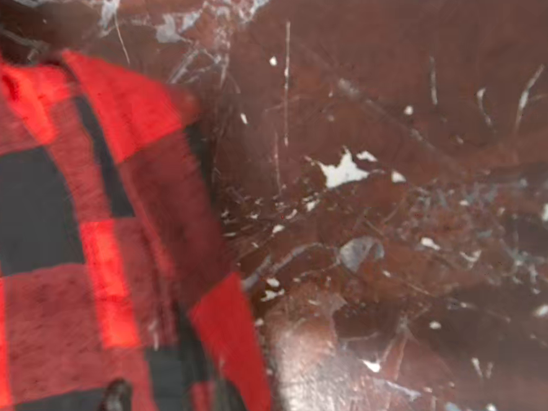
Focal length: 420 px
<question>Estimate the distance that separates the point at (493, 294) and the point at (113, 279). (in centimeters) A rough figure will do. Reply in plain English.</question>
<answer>Straight-line distance, the point at (493, 294) to the point at (113, 279): 11 cm.</answer>
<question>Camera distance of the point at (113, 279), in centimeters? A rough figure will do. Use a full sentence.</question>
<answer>In this image, the depth of the point at (113, 279) is roughly 12 cm.</answer>
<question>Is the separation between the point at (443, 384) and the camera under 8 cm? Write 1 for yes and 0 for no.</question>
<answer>0</answer>
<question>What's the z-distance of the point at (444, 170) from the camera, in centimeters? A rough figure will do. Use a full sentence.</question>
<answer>Along the camera's viewing axis, the point at (444, 170) is 13 cm out.</answer>
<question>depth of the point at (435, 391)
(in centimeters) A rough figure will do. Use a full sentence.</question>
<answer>The distance between the camera and the point at (435, 391) comes out to 14 cm.</answer>
